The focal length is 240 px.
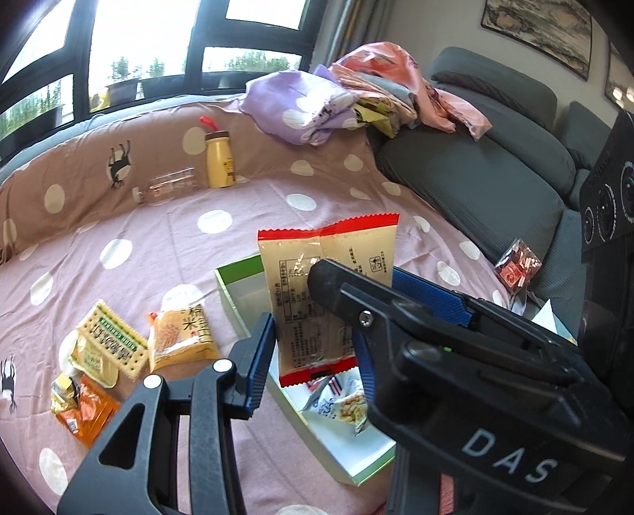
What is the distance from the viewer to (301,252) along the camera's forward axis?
0.347 ft

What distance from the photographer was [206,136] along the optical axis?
0.481 m

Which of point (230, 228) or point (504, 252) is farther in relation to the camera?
point (504, 252)

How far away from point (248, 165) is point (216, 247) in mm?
295

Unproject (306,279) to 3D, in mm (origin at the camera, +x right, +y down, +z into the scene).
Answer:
(-5, 9, 108)

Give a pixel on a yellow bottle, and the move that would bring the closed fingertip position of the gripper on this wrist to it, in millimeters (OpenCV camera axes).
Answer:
(220,163), offset (-229, -260, 378)

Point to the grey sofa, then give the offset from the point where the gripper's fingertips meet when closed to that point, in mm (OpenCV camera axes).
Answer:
(495, 166), offset (558, -324, 443)

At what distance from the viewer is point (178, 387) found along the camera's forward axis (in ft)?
0.214

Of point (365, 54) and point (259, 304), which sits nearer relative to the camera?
point (259, 304)

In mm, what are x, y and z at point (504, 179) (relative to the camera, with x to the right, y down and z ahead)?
(578, -245, 557)

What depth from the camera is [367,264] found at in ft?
0.383

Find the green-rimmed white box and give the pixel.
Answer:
[226, 289]

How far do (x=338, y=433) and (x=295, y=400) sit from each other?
0.062 m

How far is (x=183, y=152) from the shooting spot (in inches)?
18.86

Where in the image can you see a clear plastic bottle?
(166, 190)

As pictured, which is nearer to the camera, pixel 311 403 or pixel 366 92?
pixel 311 403

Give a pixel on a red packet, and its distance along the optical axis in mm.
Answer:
(516, 267), 478 mm

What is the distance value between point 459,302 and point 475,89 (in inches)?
39.59

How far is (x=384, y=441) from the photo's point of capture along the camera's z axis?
21.3 centimetres

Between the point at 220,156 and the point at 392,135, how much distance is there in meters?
0.602

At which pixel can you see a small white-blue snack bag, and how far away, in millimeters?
(340, 400), 202 millimeters

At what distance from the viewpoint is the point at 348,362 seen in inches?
5.35

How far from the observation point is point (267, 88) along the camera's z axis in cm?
52.7
